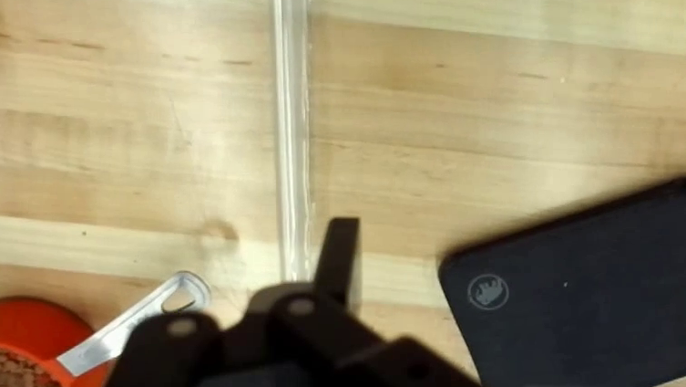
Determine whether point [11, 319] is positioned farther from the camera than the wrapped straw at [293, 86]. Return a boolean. true
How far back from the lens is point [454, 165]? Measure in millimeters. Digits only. 284
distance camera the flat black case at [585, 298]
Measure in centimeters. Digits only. 28.9
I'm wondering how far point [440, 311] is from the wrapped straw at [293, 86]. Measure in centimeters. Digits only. 12.7
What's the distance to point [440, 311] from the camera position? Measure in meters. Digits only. 0.318
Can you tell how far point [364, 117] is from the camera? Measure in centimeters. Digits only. 27.9
